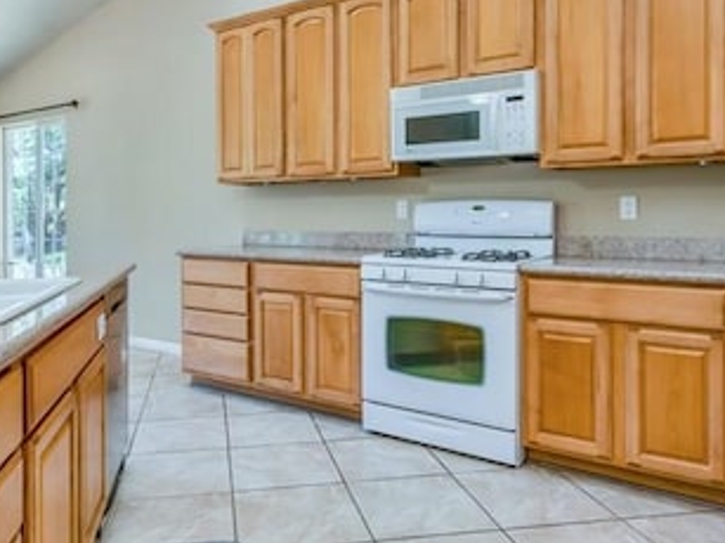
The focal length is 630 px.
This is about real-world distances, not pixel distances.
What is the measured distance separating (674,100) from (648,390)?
123cm

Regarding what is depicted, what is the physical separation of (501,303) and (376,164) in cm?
118

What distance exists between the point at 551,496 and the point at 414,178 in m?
1.90

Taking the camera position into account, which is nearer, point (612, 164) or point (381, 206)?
point (612, 164)

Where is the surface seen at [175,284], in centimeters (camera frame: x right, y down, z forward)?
(-152, 9, 499)

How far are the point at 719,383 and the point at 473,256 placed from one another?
1139mm

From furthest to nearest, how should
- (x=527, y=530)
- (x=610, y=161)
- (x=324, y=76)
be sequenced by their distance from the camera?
1. (x=324, y=76)
2. (x=610, y=161)
3. (x=527, y=530)

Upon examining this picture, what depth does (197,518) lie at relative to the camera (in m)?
2.41

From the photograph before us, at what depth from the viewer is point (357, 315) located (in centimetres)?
344

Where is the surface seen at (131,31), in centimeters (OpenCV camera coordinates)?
(-198, -205, 511)

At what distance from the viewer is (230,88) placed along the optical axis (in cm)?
417

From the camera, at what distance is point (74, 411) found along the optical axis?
5.70 ft

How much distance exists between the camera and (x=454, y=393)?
3078 mm

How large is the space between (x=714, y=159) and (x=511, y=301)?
102cm

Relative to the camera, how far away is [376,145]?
3.62m

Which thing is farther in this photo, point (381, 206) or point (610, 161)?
point (381, 206)

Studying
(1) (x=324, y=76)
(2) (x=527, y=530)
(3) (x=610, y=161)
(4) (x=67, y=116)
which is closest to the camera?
(2) (x=527, y=530)

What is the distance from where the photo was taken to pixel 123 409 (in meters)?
2.72

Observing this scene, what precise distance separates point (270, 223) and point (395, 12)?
1691mm

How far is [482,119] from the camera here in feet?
10.4

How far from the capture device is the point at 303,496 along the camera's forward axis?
8.63 ft

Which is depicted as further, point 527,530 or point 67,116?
point 67,116

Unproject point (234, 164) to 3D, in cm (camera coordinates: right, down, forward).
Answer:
(-88, -74, 419)
